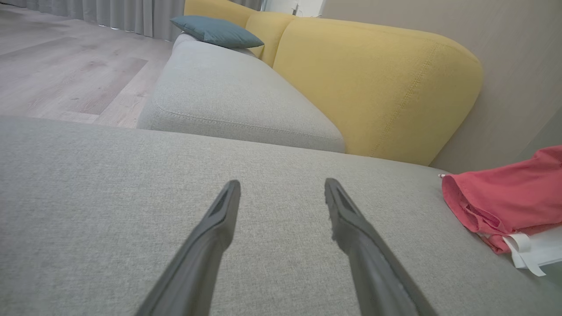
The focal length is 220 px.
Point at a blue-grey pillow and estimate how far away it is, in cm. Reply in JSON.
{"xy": [217, 32], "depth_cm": 134.3}
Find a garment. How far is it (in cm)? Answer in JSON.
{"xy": [504, 200], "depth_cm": 31.6}
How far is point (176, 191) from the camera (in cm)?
21.0
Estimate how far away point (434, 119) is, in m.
0.61
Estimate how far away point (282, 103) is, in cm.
63.6
